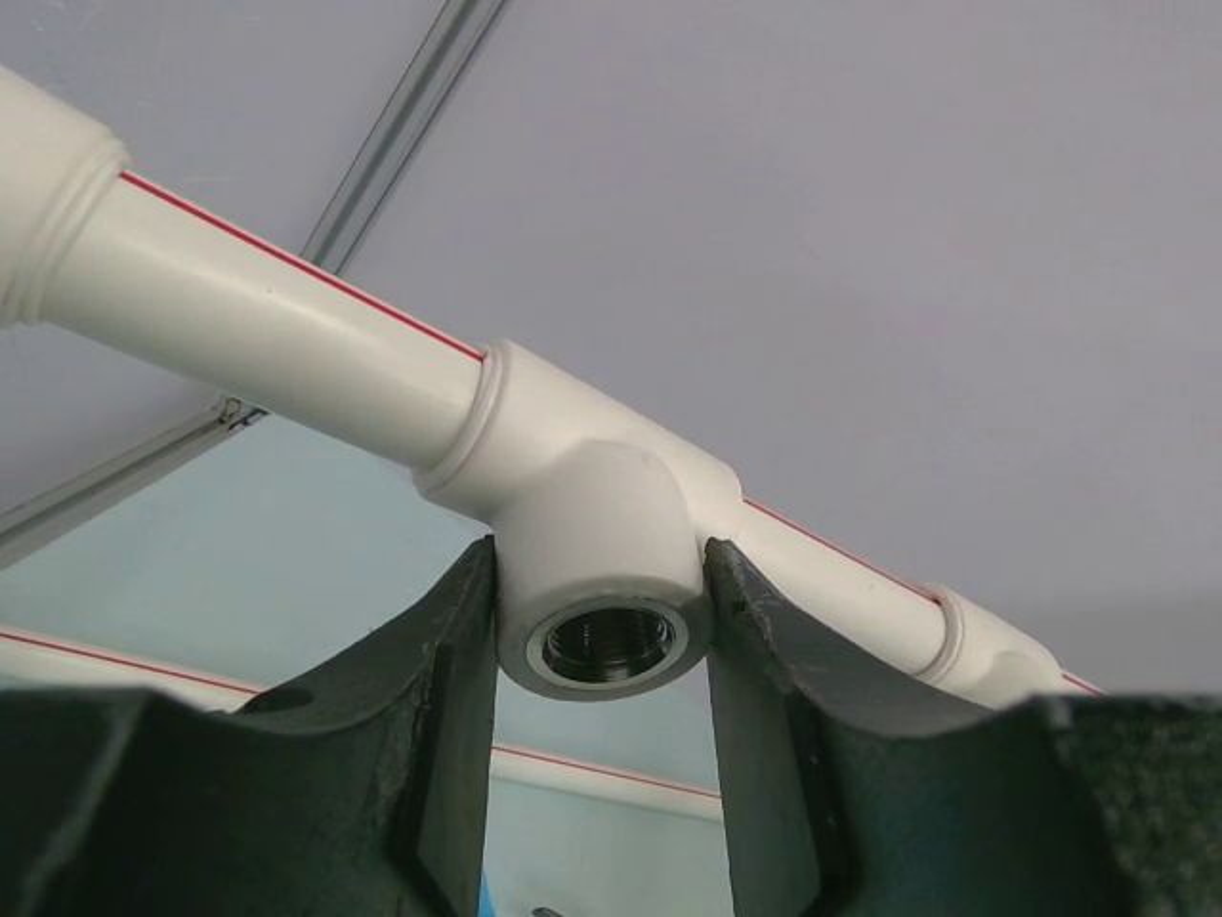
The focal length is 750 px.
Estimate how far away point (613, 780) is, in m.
0.62
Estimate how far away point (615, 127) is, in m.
0.59
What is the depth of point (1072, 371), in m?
0.61
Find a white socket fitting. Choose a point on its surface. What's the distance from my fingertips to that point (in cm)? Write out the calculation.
Where the fingertips would meet: pixel (608, 553), depth ≈ 14.9 cm
White socket fitting: pixel (604, 507), depth ≈ 14.0 cm
Ahead = object depth − fingertip depth = 14.0 − 14.9 = -0.9 cm
Right of the fingertips ≈ -0.1 cm
Down from the fingertips ≈ -1.0 cm
Distance = √(ahead² + right² + down²) = √((-0.9)² + (-0.1)² + (-1.0)²) = 1.3 cm
